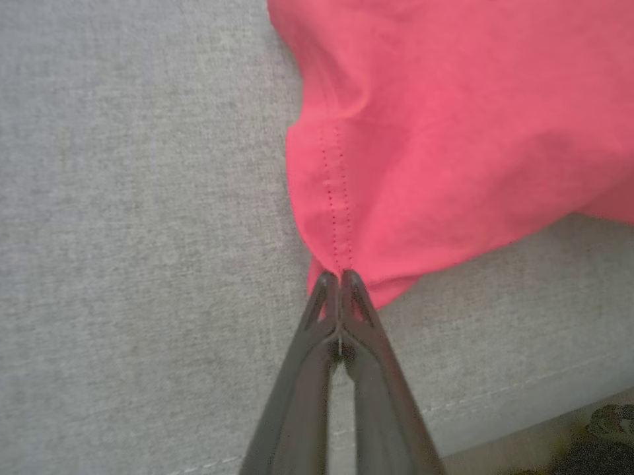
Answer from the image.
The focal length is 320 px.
From where the picture was taken, the spot at x=150, y=237 is about 113mm away.
The camera's distance to the spot at x=469, y=419 comes out to 122mm.
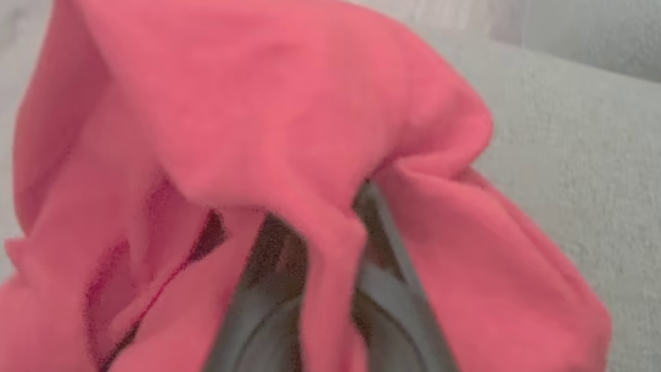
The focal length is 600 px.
From where the picture was taken, the spot at x=609, y=130 is about 300mm away.
The camera's distance to the spot at x=636, y=364 comes out to 208mm.
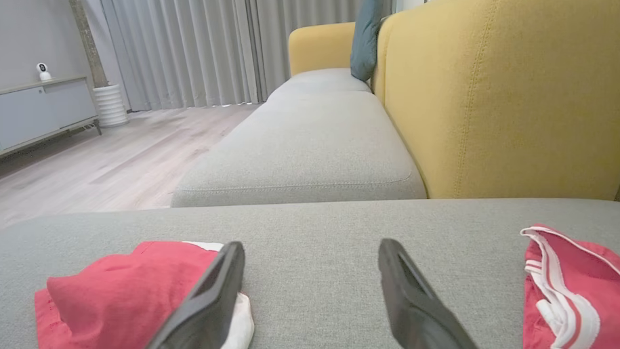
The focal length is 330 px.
From where the picture was taken, the garment at x=104, y=319 is about 196mm away.
The camera's distance to the spot at x=63, y=146 comes out to 2770mm.
